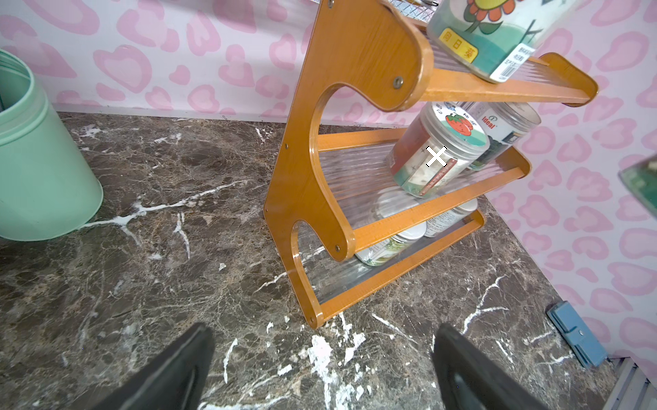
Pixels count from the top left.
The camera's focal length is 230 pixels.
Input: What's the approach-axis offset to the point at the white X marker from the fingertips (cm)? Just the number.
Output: 18.9
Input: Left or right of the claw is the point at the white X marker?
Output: right
